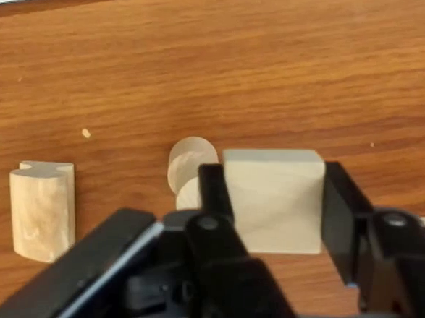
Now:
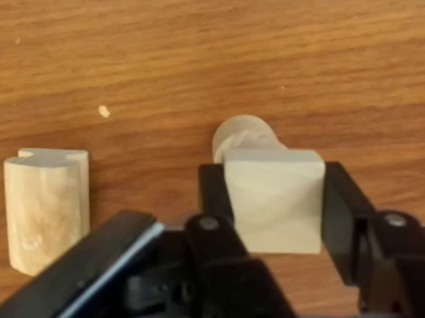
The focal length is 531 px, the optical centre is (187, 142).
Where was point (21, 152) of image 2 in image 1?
[22, 164]
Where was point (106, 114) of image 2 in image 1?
[88, 135]
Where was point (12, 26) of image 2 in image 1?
[15, 68]
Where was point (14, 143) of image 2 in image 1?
[15, 157]
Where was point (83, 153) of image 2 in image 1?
[70, 165]
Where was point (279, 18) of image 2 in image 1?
[219, 64]
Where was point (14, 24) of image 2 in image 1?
[17, 67]
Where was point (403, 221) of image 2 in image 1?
on the gripper
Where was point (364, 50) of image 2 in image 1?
[283, 89]
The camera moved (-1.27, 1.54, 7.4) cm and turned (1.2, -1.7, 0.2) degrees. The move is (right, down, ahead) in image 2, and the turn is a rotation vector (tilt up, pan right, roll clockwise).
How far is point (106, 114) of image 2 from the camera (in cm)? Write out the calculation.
In image 1: (88, 135)
Lens distortion: small
Corrected for the turn = (88, 135) rotated by (-1.2, 1.7, -0.2) degrees = (104, 146)
Disparity in y = 146 − 114 = 32 px
Pixels from centre = 146 − 142 = 4 px
Depth = (focal length × move down − pixels from centre × move ahead) ÷ disparity = (531 × 1.54 − 4 × 7.4) ÷ 32 = (817.74 − 29.6) ÷ 32 = 788.14 ÷ 32 = 24.6 cm
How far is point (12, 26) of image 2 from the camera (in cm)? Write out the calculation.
In image 1: (15, 68)
Lens distortion: small
Corrected for the turn = (15, 68) rotated by (-1.2, 1.7, -0.2) degrees = (32, 80)
Disparity in y = 80 − 26 = 54 px
Pixels from centre = 80 − 142 = -62 px
Depth = (focal length × move down − pixels from centre × move ahead) ÷ disparity = (531 × 1.54 − (-62) × 7.4) ÷ 54 = (817.74 − (-458.8)) ÷ 54 = 1276.54 ÷ 54 = 23.6 cm
